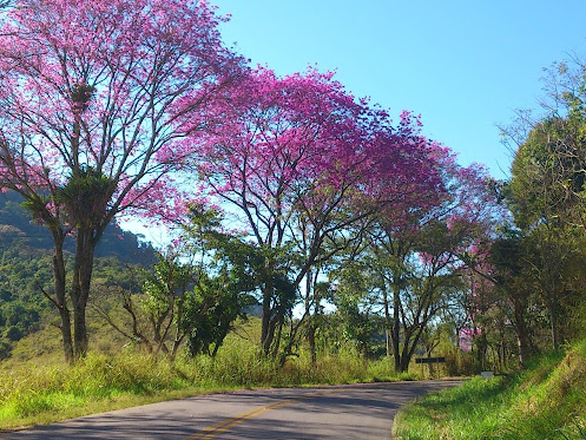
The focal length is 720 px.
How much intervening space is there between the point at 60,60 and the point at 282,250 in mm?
11292

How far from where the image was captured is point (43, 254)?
53.3 m

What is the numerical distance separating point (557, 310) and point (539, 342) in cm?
621

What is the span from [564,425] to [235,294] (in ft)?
63.1

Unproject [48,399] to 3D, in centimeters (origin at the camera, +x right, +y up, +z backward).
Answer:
(-537, -395, -1608)

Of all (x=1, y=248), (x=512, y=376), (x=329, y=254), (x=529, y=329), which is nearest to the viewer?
(x=512, y=376)

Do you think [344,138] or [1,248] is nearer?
[344,138]

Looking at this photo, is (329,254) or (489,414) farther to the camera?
(329,254)

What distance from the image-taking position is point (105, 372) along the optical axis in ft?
64.0

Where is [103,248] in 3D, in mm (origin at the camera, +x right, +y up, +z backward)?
(-16389, -2444, -62829)

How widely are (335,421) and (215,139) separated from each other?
554 inches

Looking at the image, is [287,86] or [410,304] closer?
[287,86]

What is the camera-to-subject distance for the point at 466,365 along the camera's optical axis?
1591 inches

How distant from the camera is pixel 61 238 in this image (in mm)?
22955

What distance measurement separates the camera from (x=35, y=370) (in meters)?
18.2

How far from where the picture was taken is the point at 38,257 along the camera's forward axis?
52181 mm

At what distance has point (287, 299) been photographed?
29.3 metres

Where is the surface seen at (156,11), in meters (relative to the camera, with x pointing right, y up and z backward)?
(-4.20, 6.42, -22.22)

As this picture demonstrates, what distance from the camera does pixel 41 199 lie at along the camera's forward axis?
22.7m

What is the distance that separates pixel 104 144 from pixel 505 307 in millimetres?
17326

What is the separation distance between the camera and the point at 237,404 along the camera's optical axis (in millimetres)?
17405

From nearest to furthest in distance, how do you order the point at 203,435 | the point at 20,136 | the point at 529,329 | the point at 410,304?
1. the point at 203,435
2. the point at 20,136
3. the point at 529,329
4. the point at 410,304

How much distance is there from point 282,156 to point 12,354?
18.5 metres
